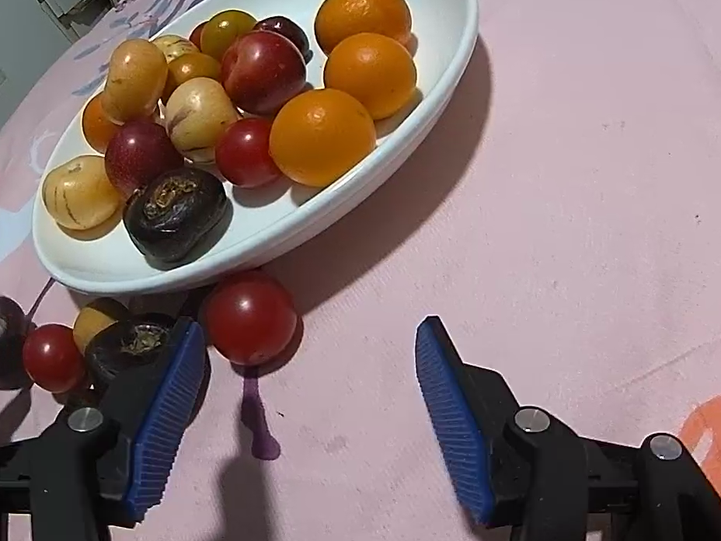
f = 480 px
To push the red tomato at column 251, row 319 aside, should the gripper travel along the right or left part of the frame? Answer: Left
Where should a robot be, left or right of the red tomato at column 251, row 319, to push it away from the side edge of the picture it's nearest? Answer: Left
